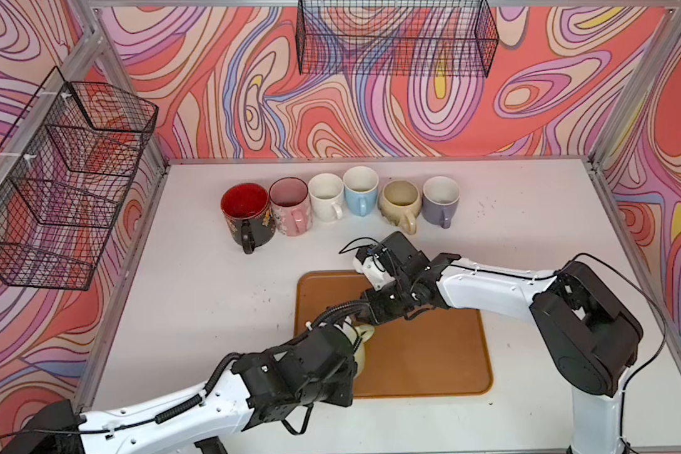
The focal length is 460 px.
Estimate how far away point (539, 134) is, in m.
1.224
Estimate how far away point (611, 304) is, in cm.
53.4
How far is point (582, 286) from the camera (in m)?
0.530
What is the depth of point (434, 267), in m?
0.712
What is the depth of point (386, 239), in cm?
76.2
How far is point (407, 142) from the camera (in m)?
1.240
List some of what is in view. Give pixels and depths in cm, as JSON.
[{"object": "beige ceramic teapot", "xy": [400, 197], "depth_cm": 111.0}, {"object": "pink floral mug", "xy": [289, 203], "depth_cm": 100.4}, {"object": "white cream mug", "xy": [325, 189], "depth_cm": 107.1}, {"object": "purple mug", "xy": [439, 199], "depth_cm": 110.8}]
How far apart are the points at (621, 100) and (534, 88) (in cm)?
21.9
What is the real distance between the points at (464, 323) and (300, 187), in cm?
45.3
